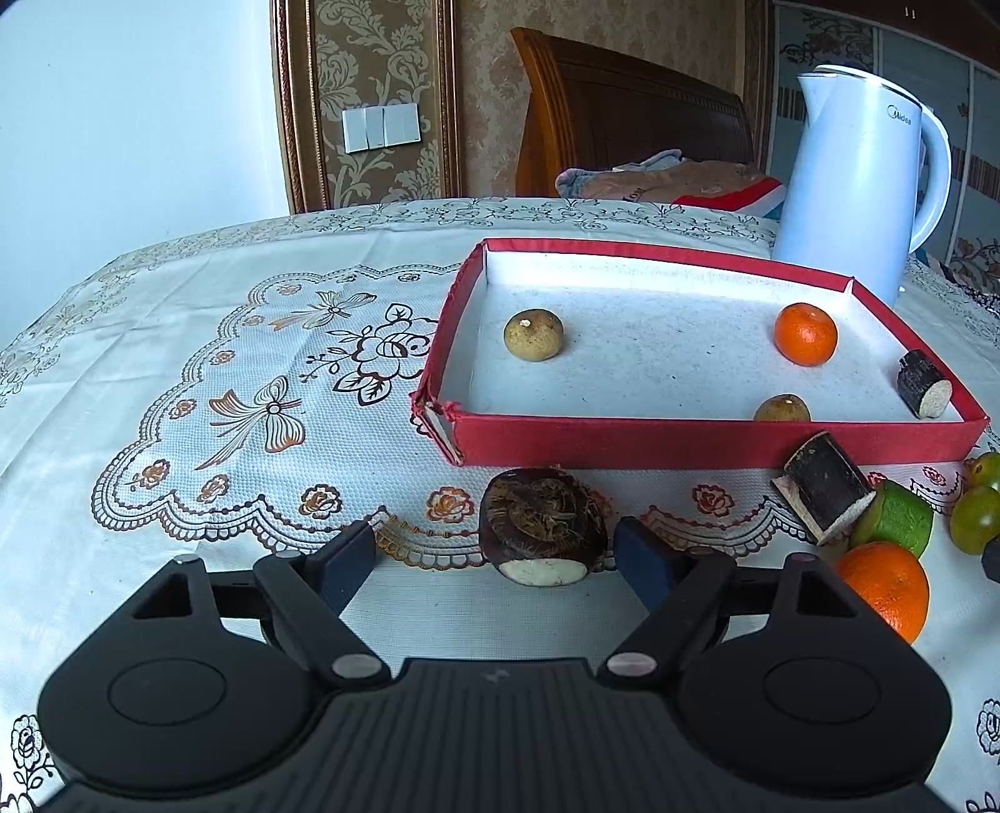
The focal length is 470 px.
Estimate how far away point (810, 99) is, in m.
0.281
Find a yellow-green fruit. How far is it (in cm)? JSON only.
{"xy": [532, 334], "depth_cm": 23.4}
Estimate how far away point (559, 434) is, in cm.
16.9
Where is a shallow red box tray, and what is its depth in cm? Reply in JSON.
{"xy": [661, 368], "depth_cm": 24.6}
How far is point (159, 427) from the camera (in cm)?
21.3
